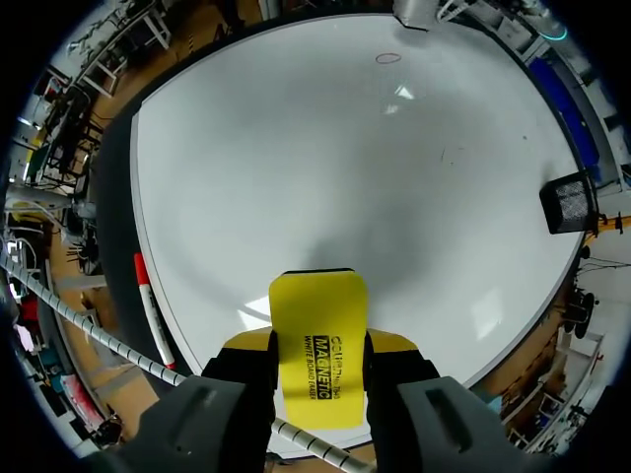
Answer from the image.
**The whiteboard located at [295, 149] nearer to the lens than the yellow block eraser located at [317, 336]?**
Nope.

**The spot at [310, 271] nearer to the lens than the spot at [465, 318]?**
Yep.

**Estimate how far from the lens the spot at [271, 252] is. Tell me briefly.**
About 17 cm from the camera.

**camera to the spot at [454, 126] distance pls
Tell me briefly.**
It's about 18 cm away.

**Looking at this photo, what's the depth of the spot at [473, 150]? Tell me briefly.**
Maybe 18 cm.

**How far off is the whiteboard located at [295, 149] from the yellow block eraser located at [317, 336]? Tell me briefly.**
Roughly 16 cm in a straight line.

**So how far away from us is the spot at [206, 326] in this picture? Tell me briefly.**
That's 17 cm.

